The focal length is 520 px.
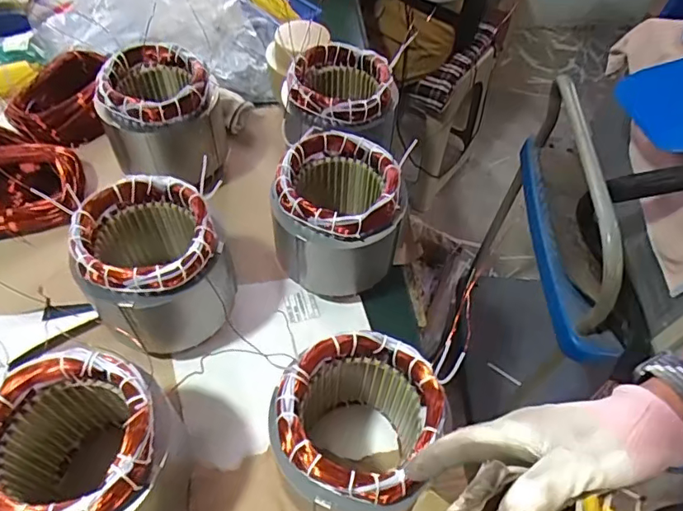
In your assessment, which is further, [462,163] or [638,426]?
[462,163]

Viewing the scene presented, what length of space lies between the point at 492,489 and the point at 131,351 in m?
0.44

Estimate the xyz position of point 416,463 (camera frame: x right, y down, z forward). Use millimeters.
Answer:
(51, 144, 357)

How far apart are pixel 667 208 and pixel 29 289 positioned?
909 mm

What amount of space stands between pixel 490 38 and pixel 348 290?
4.691 feet

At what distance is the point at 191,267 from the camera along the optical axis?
514 mm

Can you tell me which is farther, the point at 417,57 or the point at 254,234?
the point at 417,57

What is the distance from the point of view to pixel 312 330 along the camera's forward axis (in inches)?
25.62

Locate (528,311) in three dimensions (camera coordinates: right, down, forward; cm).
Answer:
(50.9, 15.4, 141.0)

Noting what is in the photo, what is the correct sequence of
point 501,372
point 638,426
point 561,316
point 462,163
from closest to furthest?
point 638,426 < point 561,316 < point 501,372 < point 462,163

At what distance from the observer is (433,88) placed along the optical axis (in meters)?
1.51

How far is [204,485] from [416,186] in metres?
1.44

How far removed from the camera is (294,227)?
0.57 m

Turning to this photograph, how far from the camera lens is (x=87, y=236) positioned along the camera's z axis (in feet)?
1.74

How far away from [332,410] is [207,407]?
146 mm

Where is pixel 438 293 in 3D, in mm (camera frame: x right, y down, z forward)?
(264, 104, 1409)

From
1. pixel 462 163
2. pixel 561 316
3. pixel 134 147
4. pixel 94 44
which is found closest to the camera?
pixel 134 147

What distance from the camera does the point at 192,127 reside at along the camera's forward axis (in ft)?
2.25

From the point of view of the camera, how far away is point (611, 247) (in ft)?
2.33

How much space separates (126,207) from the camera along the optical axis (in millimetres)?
574

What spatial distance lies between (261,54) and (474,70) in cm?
102.6

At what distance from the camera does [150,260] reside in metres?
0.64
